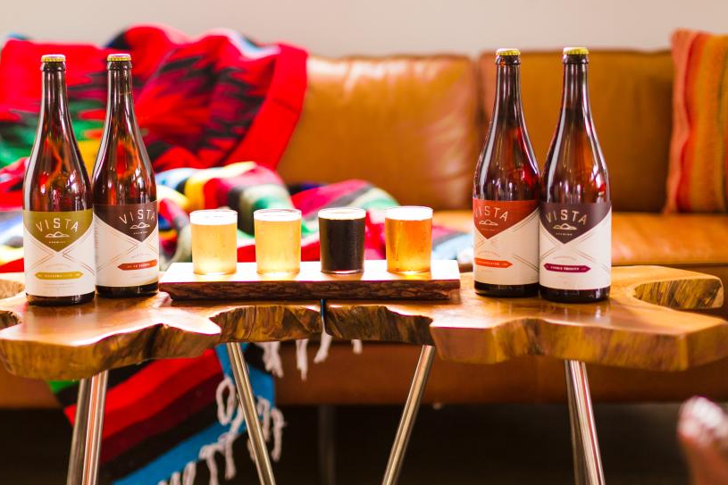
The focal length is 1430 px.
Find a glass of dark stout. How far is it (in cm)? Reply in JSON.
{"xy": [342, 240], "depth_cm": 176.4}
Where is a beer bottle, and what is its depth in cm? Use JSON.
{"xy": [574, 197], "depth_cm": 172.3}
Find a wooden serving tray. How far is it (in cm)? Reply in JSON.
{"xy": [313, 284], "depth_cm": 173.6}
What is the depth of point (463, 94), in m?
2.965
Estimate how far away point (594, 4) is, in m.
3.229
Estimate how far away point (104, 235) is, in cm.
174.9
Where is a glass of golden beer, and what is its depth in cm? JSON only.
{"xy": [408, 238], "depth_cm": 175.3}
